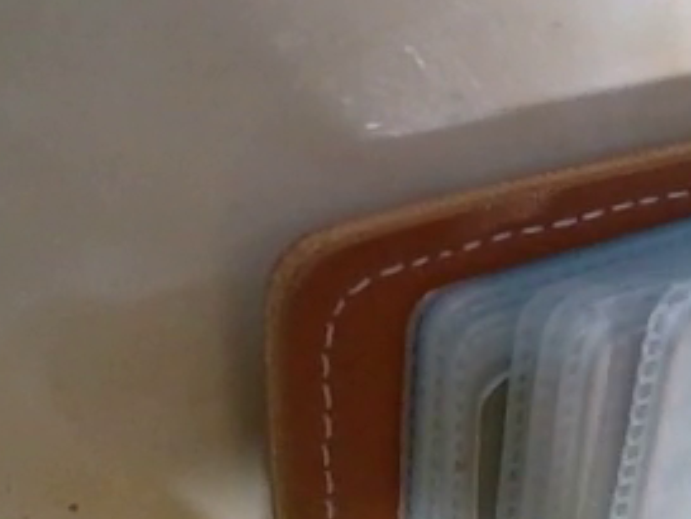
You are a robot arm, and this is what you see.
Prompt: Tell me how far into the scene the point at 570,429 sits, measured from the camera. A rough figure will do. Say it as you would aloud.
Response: Seventy-seven millimetres.

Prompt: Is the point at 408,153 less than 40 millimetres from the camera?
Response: No.

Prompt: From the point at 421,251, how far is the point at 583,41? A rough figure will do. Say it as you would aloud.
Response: Twenty-two millimetres.

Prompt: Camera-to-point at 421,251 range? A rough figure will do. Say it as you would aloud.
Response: Seventy-five millimetres.

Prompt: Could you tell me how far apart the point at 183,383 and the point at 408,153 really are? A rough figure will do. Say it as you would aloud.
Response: Twenty-five millimetres.

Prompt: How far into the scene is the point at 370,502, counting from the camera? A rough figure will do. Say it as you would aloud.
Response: Eighty-five millimetres.

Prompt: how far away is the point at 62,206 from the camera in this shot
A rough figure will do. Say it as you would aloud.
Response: Sixty-seven millimetres.

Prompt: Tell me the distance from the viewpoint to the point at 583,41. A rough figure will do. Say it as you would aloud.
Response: Seventy-nine millimetres.

